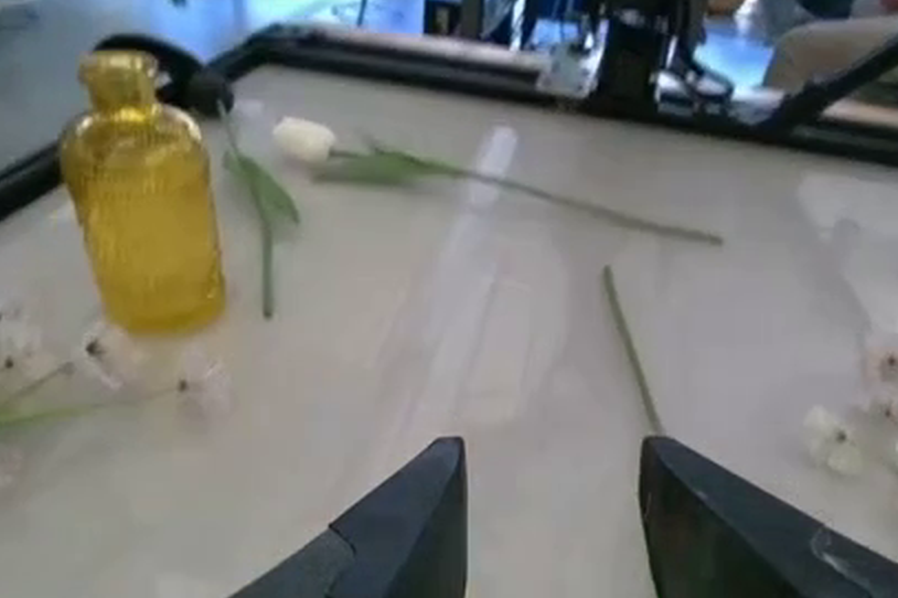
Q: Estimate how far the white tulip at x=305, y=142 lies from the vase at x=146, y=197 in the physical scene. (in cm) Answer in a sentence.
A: They're about 20.4 centimetres apart.
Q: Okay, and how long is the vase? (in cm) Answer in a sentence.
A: It comes to about 13.3 centimetres.
